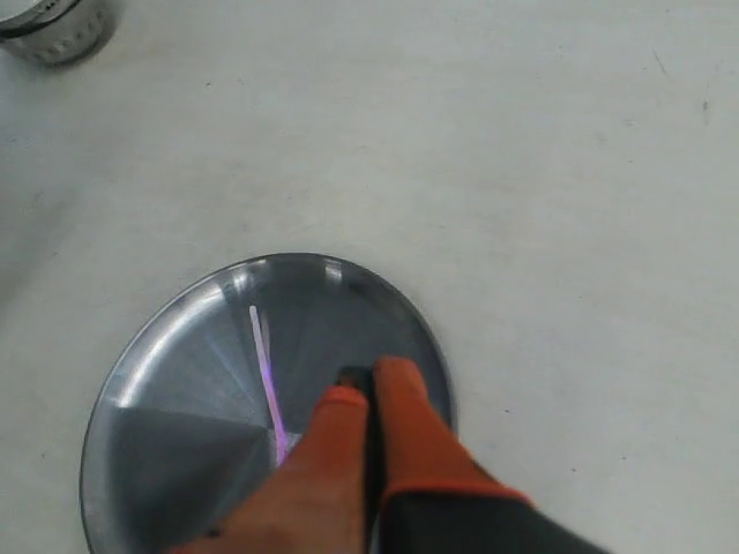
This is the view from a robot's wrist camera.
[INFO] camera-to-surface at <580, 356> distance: 15.0 inches
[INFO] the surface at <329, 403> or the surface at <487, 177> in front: the surface at <329, 403>
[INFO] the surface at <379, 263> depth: 17.6 inches
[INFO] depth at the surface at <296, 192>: 19.7 inches
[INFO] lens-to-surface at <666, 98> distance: 18.2 inches
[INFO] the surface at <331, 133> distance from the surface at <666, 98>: 11.1 inches
